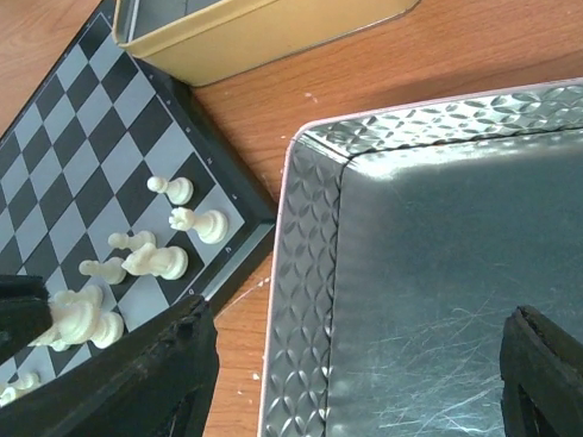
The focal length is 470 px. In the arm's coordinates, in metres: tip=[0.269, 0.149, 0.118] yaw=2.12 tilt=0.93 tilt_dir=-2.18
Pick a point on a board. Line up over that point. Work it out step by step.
Board: pixel (107, 123)
Where the gripper would land: (492, 323)
Gap right in the image ≈ -0.253 m
Gap up in the image ≈ 0.135 m
Image right, in the arm's axes = (cos(yaw), sin(yaw)) = (cos(2.12), sin(2.12)) = (-0.522, 0.853)
Image up, in the arm's axes = (-sin(yaw), cos(yaw)) = (-0.853, -0.522)
Move = gap right × image right + gap up × image up = -0.253 × (-0.522, 0.853) + 0.135 × (-0.853, -0.522) = (0.017, -0.286) m
Goal = tip + move = (0.269, 0.149) + (0.017, -0.286) = (0.286, -0.137) m
Distance to move = √(0.017² + (-0.286)²) = 0.287 m
Already lined up (within 0.02 m)? 0.287 ≥ 0.02, so no
